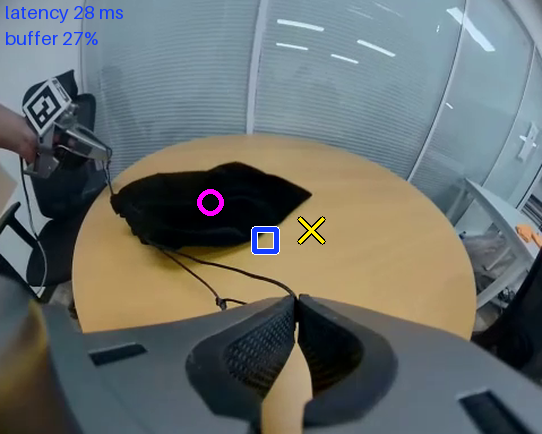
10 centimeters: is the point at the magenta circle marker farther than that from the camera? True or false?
True
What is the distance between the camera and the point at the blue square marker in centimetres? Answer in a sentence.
From where the picture was taken, the point at the blue square marker is about 26.2 centimeters away.
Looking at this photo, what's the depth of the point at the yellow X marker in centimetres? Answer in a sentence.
Relative to the camera, the point at the yellow X marker sits at a depth of 28.7 centimeters.
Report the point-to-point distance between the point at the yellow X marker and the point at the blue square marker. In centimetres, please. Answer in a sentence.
The segment joining the point at the yellow X marker and the point at the blue square marker has a length of 8.3 centimeters.
